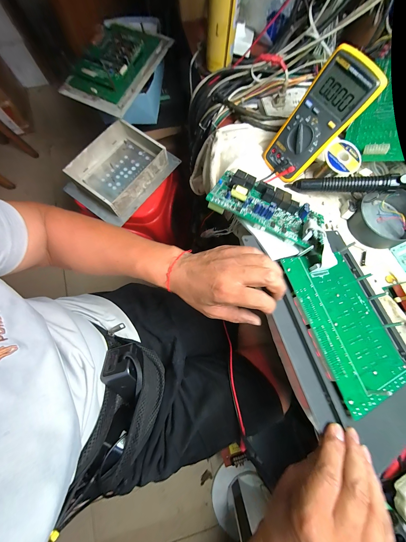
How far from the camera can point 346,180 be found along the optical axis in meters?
0.359

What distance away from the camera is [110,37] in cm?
58.7

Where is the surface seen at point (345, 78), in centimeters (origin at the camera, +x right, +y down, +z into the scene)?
(20.7, -27.9, 29.7)

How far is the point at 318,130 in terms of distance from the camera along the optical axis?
334mm

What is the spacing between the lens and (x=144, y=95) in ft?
1.906

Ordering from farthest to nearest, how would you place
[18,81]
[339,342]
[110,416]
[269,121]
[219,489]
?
1. [18,81]
2. [219,489]
3. [269,121]
4. [110,416]
5. [339,342]

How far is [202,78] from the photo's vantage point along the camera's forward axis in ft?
1.592

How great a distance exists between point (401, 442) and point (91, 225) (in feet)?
1.615

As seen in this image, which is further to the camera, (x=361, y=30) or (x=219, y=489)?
(x=219, y=489)

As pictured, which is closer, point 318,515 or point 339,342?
point 318,515

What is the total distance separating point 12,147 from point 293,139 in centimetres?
147.3

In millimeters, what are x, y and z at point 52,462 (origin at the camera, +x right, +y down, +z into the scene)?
(-141, 180, 192)

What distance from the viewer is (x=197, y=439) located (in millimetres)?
360

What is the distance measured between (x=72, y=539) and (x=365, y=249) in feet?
4.779

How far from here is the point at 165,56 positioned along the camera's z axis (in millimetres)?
615

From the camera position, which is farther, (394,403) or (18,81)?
(18,81)

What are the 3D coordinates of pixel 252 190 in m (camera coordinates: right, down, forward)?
(0.089, -0.142, 0.363)

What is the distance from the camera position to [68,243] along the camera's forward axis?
283 millimetres

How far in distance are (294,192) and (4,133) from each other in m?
1.459

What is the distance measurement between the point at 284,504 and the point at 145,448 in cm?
24.6

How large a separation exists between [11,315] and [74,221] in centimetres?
13.7

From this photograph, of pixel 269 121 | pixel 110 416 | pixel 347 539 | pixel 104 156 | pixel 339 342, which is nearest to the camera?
pixel 347 539

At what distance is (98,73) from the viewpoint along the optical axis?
1.856 ft
